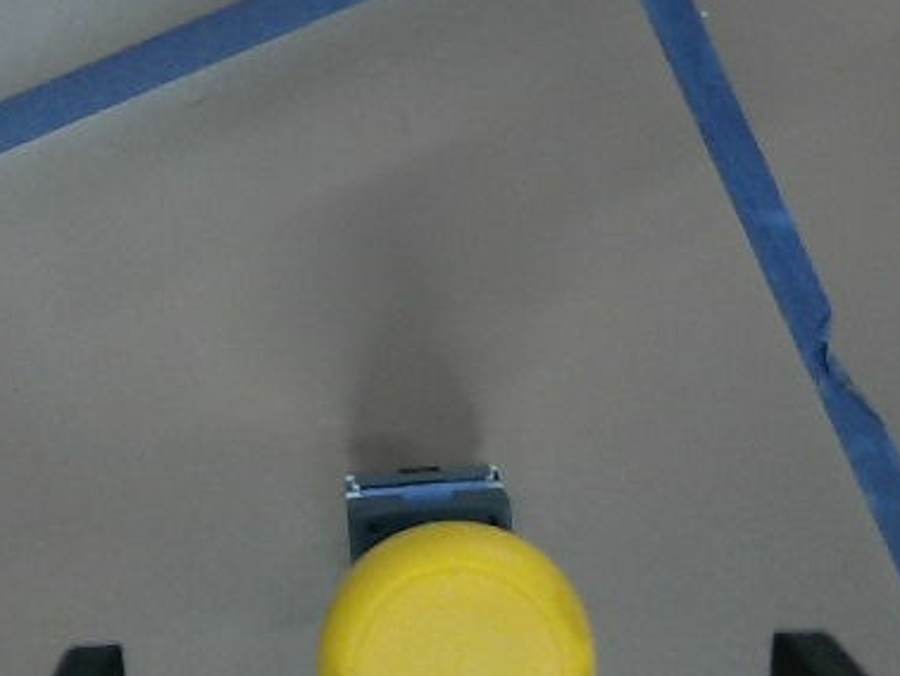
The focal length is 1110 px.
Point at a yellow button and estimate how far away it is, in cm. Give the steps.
Pixel: (458, 639)
Opposite edges: (320, 664), (594, 664)
Size in the image = 594 − 320 = 274 px
Physical size ≈ 3.8 cm
Distance = focal length × physical size ÷ size in the image = 1110 × 3.8 ÷ 274 = 15.4 cm
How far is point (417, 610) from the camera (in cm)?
15.0
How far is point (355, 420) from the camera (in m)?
0.23
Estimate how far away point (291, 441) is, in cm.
23.0
